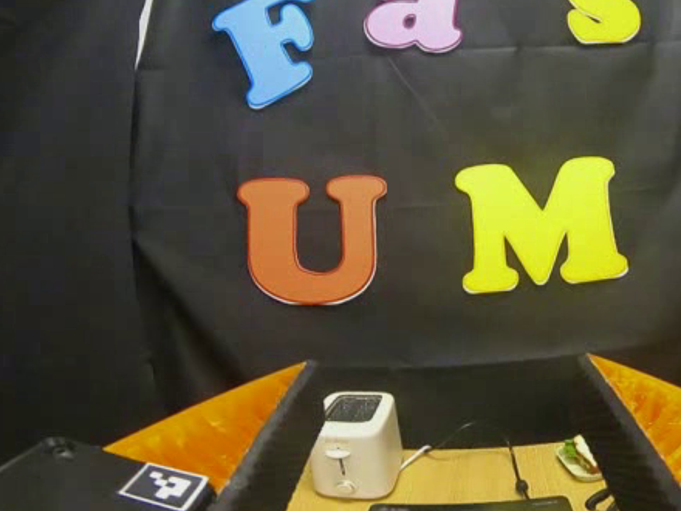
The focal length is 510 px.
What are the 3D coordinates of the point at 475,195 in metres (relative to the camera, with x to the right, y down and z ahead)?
(0.284, -0.140, 1.005)

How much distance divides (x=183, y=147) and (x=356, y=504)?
92.5 centimetres

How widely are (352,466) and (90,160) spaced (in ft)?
2.88

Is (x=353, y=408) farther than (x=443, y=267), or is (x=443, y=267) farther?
(x=443, y=267)

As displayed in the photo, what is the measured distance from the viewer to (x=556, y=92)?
96.6 cm

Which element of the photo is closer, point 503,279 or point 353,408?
point 353,408

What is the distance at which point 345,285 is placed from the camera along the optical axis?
3.465ft

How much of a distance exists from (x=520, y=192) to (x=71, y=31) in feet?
3.68

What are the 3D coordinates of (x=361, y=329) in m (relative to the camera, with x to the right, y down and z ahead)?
(0.039, 0.178, 1.046)

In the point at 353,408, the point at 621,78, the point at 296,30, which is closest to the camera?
the point at 353,408

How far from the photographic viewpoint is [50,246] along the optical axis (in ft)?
3.00

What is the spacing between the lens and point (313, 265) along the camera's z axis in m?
1.07

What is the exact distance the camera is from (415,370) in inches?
40.17

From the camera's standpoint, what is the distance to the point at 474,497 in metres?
0.72

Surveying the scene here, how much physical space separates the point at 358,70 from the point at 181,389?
94.4cm

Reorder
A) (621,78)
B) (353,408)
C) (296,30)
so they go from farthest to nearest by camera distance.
(296,30), (621,78), (353,408)

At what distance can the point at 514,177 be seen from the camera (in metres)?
0.98

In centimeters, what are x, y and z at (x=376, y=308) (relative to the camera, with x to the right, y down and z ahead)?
(7.3, 12.9, 104.3)

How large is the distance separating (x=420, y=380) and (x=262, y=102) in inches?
30.98

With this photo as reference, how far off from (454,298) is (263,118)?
2.053 ft

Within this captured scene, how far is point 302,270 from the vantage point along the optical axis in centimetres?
106.9

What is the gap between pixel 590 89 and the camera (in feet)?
3.10

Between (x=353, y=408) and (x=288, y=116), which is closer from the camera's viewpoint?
(x=353, y=408)
